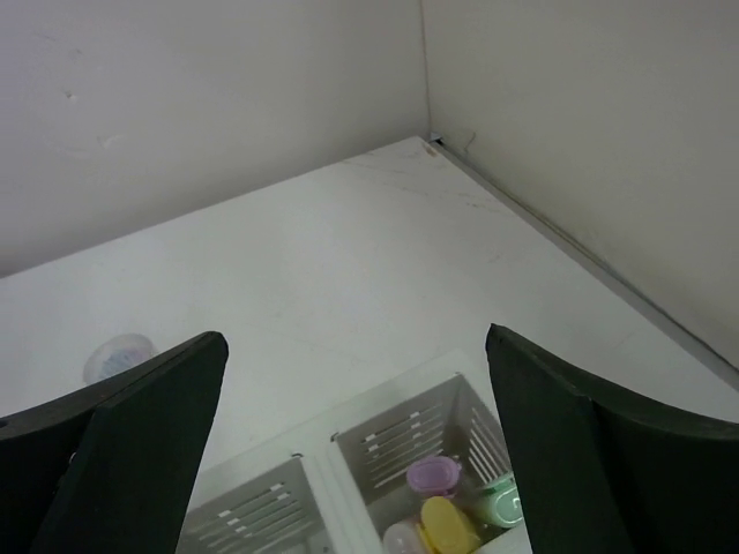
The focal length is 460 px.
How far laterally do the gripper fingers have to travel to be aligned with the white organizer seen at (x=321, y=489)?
Left 0.7 in.

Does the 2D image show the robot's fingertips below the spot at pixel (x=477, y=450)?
No.

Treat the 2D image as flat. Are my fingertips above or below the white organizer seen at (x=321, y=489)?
Above.

